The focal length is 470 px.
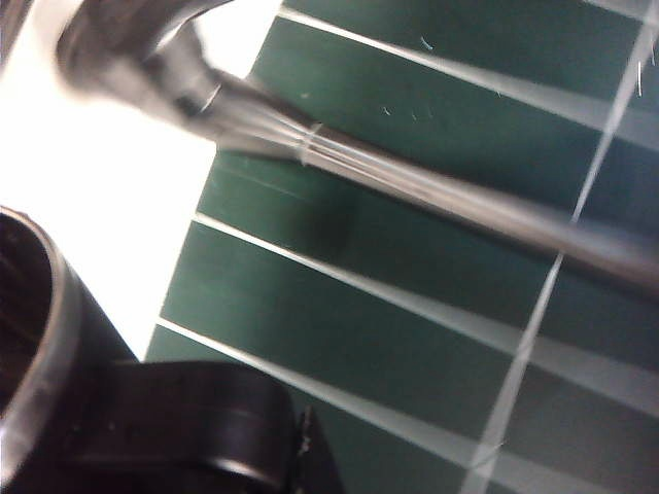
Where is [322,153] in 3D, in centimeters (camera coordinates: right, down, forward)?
(-0.6, -4.6, 23.6)

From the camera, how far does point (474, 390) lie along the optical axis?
0.295 m

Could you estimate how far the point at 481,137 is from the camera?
29.8 centimetres

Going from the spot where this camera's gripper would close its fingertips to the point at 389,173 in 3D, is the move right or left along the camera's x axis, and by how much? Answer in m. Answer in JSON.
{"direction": "right", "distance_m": 0.035}

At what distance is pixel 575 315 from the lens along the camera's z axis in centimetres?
28.9

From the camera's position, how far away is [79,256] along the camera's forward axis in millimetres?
320

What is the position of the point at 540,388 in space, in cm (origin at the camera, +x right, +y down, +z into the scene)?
(12.6, 8.8, 29.0)

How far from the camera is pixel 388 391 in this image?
12.00 inches

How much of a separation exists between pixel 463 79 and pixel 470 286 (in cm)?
13.3

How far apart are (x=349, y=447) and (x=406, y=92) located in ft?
0.770

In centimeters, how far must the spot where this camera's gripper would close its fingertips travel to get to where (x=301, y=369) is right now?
22.5

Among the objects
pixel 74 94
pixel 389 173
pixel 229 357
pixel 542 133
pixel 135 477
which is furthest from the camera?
pixel 229 357

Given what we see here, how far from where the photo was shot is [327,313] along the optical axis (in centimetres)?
31.5

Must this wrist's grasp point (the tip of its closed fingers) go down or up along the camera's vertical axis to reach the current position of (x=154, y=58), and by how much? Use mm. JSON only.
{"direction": "up", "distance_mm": 114}

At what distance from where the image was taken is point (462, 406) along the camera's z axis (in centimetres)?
29.6

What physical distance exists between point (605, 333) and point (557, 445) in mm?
74

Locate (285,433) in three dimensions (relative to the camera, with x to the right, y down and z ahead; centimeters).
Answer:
(-0.9, 3.5, 8.7)

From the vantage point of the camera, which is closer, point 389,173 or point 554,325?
point 389,173

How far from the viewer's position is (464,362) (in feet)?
0.975

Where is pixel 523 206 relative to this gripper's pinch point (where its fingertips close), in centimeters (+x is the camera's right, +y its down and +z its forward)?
(9.6, -5.5, 12.2)

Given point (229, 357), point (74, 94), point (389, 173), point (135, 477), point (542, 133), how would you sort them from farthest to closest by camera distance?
point (229, 357) > point (542, 133) > point (74, 94) > point (389, 173) > point (135, 477)

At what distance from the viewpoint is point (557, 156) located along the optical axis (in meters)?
0.293

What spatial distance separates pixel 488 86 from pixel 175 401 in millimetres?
284

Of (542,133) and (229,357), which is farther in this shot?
(229,357)

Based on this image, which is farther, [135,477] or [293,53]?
[293,53]

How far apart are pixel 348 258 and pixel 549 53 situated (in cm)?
18.2

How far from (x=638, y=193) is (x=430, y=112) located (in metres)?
0.136
